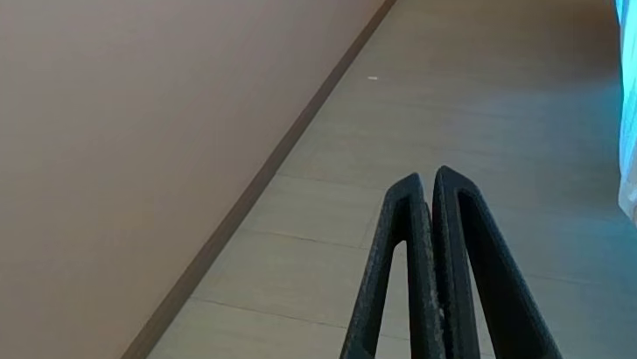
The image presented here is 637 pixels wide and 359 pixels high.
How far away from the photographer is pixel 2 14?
26.27 inches

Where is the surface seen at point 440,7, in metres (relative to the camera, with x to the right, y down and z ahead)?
(0.474, -0.659, 2.197)

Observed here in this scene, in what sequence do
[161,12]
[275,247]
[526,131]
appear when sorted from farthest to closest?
[526,131], [275,247], [161,12]

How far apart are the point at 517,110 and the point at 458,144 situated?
24.6 centimetres

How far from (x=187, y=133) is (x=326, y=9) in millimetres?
725

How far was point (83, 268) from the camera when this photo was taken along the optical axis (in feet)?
2.68

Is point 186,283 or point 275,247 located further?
point 275,247

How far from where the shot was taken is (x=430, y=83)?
1.69 metres

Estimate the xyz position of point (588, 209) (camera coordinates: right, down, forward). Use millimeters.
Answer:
(575, 63, 1158)

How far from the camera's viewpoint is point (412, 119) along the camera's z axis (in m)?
1.52

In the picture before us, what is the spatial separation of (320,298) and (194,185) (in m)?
0.31

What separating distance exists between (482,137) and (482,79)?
12.85 inches

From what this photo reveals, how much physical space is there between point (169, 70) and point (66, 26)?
219 mm

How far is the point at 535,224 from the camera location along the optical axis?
1.14 meters

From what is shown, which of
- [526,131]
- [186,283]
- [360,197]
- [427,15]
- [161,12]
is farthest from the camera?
[427,15]

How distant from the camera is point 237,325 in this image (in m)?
1.00

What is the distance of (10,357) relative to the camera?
2.347 ft

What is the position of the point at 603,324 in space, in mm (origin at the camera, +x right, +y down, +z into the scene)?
(484, 245, 910)

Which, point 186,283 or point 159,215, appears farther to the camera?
point 186,283

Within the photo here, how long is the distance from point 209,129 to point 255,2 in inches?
11.64

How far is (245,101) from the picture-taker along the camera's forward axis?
1.21 meters

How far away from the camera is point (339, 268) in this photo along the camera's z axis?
1.09m
